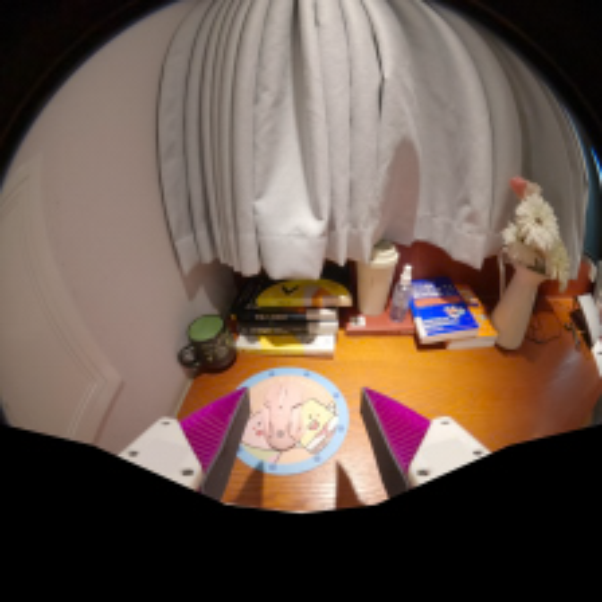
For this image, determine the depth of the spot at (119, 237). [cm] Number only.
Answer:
25
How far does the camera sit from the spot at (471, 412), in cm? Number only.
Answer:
31
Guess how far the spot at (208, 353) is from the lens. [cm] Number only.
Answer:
42
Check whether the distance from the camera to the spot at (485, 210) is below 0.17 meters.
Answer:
no
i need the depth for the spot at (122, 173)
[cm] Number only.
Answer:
23
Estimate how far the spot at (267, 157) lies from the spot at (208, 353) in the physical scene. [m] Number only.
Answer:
0.36
